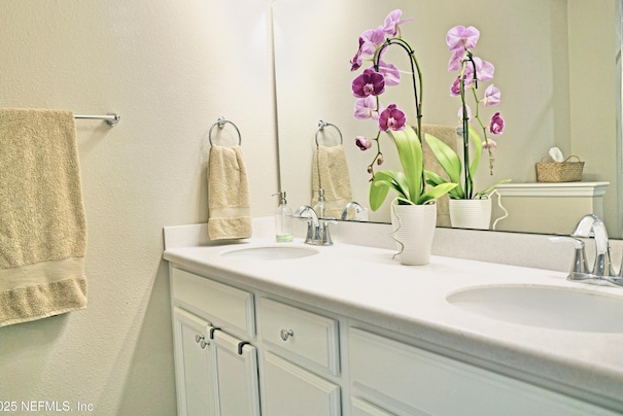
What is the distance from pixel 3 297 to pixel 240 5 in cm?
145

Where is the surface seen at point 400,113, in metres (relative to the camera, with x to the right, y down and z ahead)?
(0.24, -0.26, 1.26)

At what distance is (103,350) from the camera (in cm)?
169

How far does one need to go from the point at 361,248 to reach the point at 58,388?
116 centimetres

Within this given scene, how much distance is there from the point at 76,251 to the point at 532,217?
1410mm

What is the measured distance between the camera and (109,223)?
1.69 m

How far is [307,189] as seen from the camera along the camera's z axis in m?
2.01

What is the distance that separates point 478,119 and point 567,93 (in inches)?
9.9

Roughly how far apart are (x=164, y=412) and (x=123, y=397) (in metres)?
0.18

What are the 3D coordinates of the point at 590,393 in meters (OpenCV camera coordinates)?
(0.36, 0.24, 0.60)

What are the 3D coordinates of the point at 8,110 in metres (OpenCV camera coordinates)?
(-0.95, -0.31, 1.45)

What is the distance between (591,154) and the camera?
110 cm

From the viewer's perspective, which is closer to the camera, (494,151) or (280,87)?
(494,151)

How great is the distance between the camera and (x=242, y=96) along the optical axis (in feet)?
6.63

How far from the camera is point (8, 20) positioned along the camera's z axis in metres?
1.49

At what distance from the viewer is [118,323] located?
5.65ft

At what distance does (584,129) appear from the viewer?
1105 mm

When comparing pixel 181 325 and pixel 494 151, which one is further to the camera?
pixel 181 325

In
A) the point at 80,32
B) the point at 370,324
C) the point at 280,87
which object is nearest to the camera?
the point at 370,324

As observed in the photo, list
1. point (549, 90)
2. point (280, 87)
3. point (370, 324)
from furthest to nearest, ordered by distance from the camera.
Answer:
1. point (280, 87)
2. point (549, 90)
3. point (370, 324)

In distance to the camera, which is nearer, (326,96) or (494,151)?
(494,151)

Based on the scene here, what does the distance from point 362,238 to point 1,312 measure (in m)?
1.21

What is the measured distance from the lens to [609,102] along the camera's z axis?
106 cm
